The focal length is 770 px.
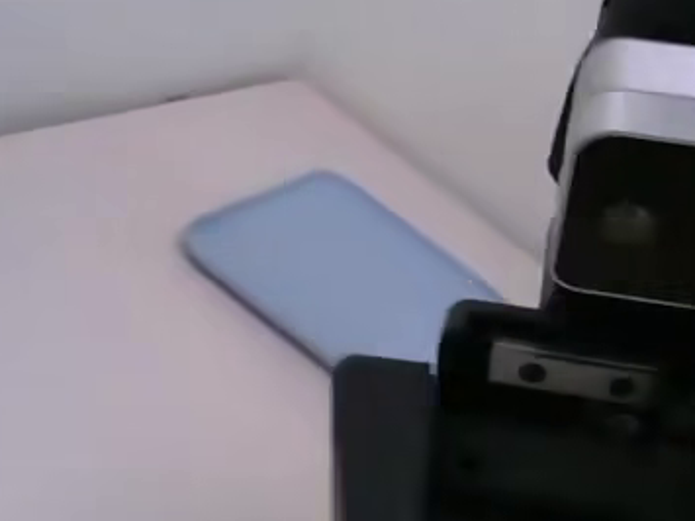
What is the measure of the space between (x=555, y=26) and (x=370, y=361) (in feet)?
2.526

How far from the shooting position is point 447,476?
0.565 feet

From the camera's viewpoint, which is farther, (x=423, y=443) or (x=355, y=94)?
(x=355, y=94)

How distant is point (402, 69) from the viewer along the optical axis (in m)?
0.928

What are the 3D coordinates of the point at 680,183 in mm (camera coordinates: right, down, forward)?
(52, -12, 115)

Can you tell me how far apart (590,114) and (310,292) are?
0.533m

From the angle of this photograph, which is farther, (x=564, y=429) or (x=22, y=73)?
(x=22, y=73)

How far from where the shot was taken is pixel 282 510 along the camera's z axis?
1.502 ft

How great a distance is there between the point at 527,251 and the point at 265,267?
1.412 ft

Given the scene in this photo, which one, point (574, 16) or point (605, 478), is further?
point (574, 16)

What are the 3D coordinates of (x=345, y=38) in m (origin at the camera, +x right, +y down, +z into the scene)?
(0.001, -0.263, 0.940)

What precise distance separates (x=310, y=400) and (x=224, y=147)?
31.8 centimetres

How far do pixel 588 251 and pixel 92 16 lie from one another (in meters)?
0.609

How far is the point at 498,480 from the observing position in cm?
16.9

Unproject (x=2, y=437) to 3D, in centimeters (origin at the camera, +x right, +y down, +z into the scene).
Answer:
(-17.6, 9.2, 41.4)

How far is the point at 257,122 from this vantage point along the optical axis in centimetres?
84.8

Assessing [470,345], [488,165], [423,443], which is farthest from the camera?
[488,165]

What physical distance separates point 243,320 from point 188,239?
8.3 cm

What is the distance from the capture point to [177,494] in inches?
17.04

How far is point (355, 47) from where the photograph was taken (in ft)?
3.086

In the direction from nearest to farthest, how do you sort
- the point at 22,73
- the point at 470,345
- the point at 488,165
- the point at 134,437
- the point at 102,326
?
1. the point at 470,345
2. the point at 134,437
3. the point at 102,326
4. the point at 22,73
5. the point at 488,165

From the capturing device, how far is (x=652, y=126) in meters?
0.110

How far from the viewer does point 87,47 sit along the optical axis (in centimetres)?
67.4
